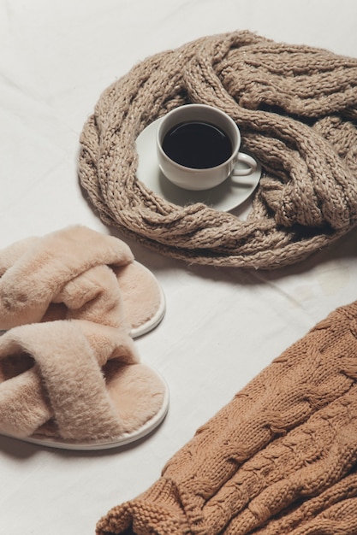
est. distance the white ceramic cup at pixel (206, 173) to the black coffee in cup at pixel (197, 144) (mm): 50
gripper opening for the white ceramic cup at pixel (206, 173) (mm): 99
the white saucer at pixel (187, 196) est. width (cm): 13
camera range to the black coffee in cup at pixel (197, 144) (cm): 104
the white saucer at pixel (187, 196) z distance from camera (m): 1.06
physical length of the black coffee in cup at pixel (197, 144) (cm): 8
